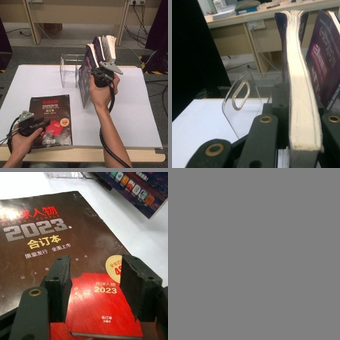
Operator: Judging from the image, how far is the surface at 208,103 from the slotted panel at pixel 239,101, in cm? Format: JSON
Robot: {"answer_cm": 25}
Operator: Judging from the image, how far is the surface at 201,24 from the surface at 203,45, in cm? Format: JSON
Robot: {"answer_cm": 19}
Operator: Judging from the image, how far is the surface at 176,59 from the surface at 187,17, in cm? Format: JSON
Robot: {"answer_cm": 39}
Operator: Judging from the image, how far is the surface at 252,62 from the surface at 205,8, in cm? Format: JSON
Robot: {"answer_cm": 309}
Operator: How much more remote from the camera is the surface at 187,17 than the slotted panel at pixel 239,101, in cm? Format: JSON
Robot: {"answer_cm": 92}
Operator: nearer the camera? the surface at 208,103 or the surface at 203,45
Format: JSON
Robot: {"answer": "surface at 208,103"}
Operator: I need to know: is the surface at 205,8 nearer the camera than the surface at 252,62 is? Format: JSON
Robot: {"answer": false}
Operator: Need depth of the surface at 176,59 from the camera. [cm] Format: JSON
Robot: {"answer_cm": 148}
